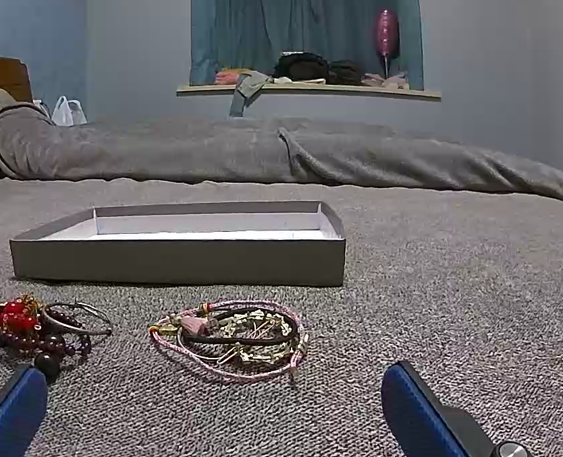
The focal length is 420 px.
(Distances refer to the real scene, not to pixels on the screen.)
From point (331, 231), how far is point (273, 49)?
111.55 inches

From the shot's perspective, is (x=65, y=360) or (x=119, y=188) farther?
(x=119, y=188)

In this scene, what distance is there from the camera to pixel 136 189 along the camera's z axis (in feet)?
2.881

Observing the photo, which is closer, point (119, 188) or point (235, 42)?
point (119, 188)

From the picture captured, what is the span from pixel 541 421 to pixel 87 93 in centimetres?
288.6

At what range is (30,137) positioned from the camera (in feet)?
3.753

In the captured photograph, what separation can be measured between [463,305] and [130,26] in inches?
108.54

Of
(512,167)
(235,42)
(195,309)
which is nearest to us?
(195,309)

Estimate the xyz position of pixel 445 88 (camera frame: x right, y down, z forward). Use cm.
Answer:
(103.8, -85.8, 233.3)

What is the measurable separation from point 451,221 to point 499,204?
8.68 inches

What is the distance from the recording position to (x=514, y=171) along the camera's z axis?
834 millimetres

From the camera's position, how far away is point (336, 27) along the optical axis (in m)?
2.852

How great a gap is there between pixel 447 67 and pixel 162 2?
1.837 metres

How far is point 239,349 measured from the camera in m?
0.209

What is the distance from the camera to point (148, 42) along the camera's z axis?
7.919 feet

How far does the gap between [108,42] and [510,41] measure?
103.54 inches

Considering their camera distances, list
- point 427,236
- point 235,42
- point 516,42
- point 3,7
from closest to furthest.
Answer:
point 427,236 < point 3,7 < point 516,42 < point 235,42

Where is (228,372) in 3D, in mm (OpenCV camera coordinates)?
(-26, 74, 204)

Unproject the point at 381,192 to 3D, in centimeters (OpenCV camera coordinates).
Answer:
(19.9, -7.2, 80.4)

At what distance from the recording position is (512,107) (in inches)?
90.01

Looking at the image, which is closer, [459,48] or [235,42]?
[459,48]

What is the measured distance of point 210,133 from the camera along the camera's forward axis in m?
1.076

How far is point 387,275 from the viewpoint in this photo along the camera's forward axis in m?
0.347
